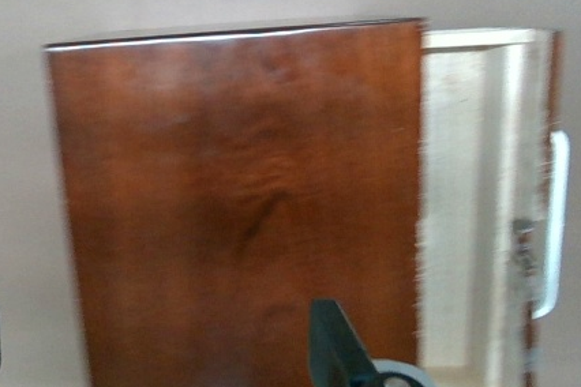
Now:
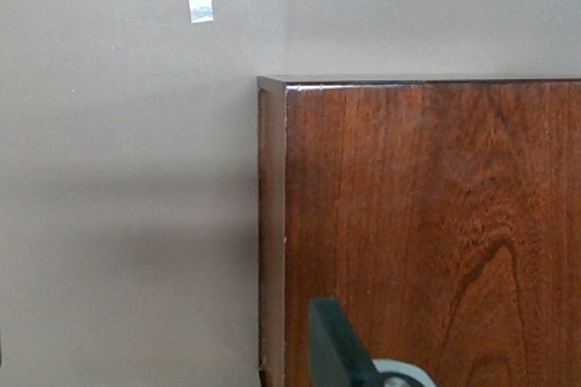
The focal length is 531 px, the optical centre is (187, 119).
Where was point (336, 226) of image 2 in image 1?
[110, 186]
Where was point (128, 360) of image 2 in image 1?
[14, 314]
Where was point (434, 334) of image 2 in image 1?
[220, 287]
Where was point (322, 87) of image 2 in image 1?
[82, 47]
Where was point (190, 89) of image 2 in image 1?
[42, 49]
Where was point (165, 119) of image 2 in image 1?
[21, 81]
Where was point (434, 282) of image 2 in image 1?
[215, 237]
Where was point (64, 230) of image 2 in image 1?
out of view
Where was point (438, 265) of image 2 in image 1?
[217, 220]
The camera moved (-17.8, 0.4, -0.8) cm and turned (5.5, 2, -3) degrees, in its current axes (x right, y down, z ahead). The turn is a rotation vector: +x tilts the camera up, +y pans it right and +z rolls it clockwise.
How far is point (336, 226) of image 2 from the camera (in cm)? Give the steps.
Same point in image 1: (110, 186)
Lens distortion: small
Corrected for the turn = (110, 186) rotated by (-5.5, -2, 3) degrees = (85, 234)
Parallax in x = 85 − 336 = -251 px
Pixels from centre = 85 − 187 = -102 px
Depth = (focal length × move right − pixels from centre × move ahead) ÷ parallax = (531 × (-17.8) − (-102) × (-0.8)) ÷ (-251) = (-9451.8 − 81.6) ÷ (-251) = -9533.4 ÷ (-251) = 38.0 cm
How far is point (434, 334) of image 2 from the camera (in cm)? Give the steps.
Same point in image 1: (220, 287)
Lens distortion: small
Corrected for the turn = (220, 287) rotated by (-5.5, -2, 3) degrees = (192, 346)
Parallax in x = 192 − 434 = -242 px
Pixels from centre = 192 − 187 = 5 px
Depth = (focal length × move right − pixels from centre × move ahead) ÷ parallax = (531 × (-17.8) − 5 × (-0.8)) ÷ (-242) = (-9451.8 − (-4)) ÷ (-242) = -9447.8 ÷ (-242) = 39.0 cm
